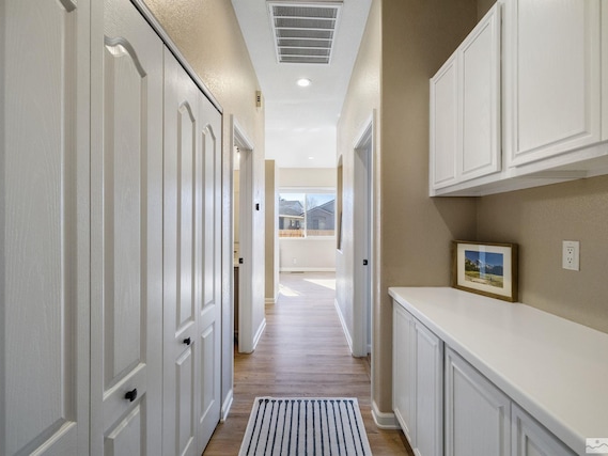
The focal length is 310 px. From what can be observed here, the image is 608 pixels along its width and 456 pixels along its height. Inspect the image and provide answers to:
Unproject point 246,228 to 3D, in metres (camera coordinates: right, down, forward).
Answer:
(-0.56, 0.00, 3.04)

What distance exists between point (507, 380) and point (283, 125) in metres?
4.47

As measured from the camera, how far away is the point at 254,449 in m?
1.79

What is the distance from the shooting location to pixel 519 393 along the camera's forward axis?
2.62 ft

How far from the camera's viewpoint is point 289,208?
886cm

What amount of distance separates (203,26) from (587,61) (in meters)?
1.70

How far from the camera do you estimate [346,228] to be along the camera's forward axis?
139 inches

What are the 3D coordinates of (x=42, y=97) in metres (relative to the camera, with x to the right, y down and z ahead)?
(-0.55, -0.27, 0.66)

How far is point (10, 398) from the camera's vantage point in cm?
59

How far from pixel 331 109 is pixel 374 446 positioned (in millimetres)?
3626

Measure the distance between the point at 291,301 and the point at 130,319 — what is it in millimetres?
4243

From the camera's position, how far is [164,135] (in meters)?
1.26

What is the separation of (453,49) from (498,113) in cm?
93

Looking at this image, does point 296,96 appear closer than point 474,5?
No

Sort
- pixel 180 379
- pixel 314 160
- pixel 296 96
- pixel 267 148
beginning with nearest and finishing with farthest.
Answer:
pixel 180 379 → pixel 296 96 → pixel 267 148 → pixel 314 160

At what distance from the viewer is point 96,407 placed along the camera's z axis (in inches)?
32.7

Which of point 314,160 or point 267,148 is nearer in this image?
point 267,148

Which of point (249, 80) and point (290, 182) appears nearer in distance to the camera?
point (249, 80)

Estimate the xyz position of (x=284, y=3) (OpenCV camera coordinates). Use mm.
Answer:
(-133, -1560, 2176)

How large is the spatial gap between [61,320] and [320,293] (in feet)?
17.2

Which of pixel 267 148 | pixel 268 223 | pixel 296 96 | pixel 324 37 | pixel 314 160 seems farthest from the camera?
pixel 314 160

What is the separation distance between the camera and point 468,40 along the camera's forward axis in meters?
1.54

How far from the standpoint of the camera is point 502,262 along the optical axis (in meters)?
1.65
